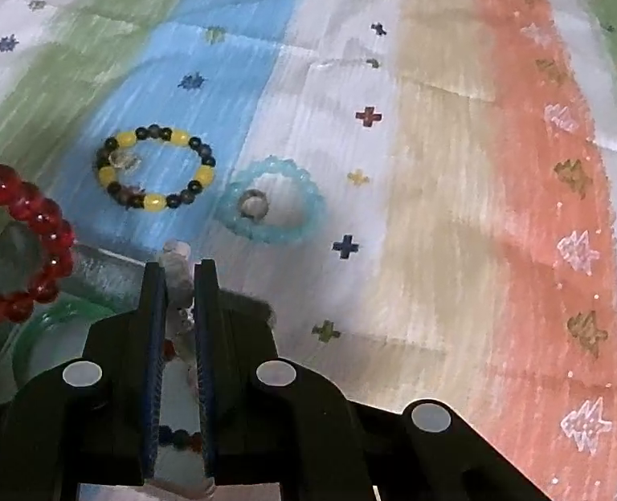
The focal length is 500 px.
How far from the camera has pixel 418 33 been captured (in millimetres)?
433

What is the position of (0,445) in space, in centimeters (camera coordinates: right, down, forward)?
(-4.2, 3.1, 5.8)

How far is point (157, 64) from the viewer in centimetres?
37.1

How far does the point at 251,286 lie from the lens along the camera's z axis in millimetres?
293

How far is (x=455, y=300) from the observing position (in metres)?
0.30

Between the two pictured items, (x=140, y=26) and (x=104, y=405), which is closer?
(x=104, y=405)

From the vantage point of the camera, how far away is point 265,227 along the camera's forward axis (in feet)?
1.02

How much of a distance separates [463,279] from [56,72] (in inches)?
13.82

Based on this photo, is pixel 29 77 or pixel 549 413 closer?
pixel 549 413

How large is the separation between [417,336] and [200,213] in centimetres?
15.6

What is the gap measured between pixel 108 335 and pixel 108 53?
35.7 cm

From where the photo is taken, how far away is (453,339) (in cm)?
29.1

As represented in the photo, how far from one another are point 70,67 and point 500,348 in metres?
0.39

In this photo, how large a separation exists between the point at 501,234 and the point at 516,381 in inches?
4.19

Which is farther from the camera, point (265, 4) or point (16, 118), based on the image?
point (265, 4)

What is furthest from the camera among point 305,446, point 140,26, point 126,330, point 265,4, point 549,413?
point 265,4

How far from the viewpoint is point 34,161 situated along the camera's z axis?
30.2 centimetres

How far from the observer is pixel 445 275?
31.3cm

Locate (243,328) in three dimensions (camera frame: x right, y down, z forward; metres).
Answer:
(-0.012, 0.016, 0.098)

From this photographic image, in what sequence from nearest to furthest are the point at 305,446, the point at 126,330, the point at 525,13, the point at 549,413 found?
1. the point at 305,446
2. the point at 126,330
3. the point at 549,413
4. the point at 525,13

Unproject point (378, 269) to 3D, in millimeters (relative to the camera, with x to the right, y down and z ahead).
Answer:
(44, 12, 308)

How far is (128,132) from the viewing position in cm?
33.3

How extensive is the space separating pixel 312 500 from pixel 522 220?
13.13 inches
